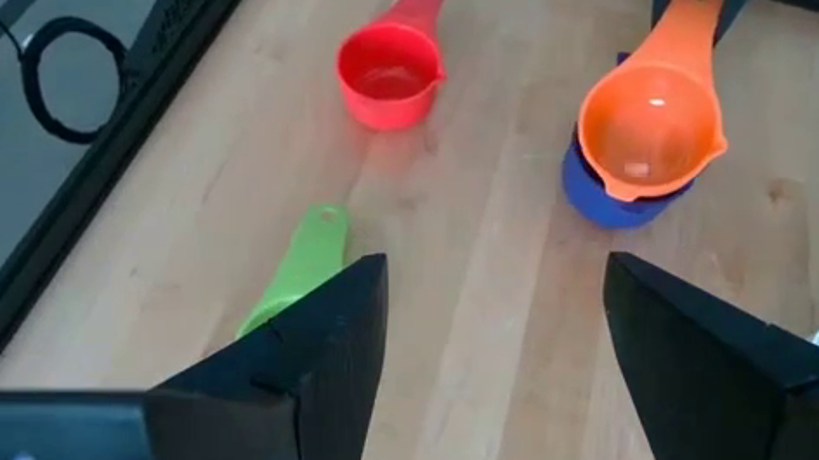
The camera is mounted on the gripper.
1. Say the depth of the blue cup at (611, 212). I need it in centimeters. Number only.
36.4
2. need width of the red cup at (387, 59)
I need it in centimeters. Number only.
7.6
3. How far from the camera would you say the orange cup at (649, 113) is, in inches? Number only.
13.5
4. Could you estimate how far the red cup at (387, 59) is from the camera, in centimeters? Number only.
43.8
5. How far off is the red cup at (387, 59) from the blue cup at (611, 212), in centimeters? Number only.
20.6
